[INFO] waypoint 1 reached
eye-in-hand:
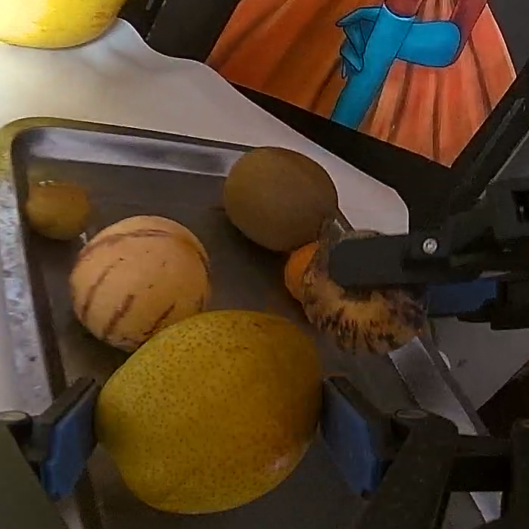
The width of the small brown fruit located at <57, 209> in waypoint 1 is 1 inch.
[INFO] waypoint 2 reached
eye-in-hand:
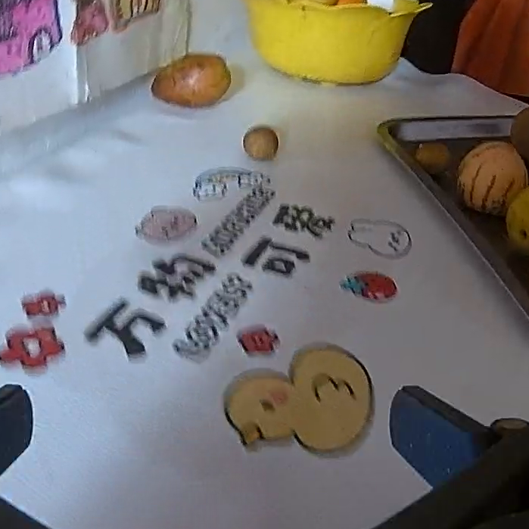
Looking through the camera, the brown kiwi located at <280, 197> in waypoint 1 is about 11 inches away.
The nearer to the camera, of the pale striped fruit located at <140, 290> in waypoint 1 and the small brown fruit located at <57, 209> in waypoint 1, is the pale striped fruit.
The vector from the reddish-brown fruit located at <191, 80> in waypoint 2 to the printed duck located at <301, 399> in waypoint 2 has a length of 13 inches.
